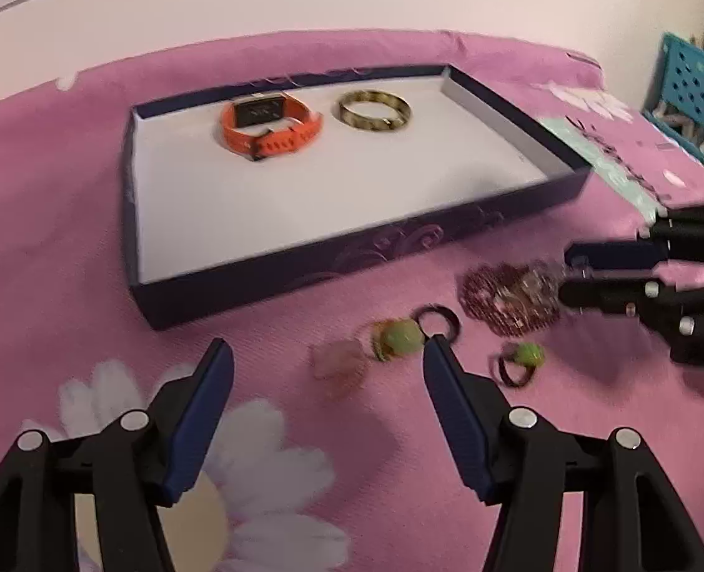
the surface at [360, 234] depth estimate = 16.8 cm
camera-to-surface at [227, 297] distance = 16.2 cm
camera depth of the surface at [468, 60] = 40.5 cm
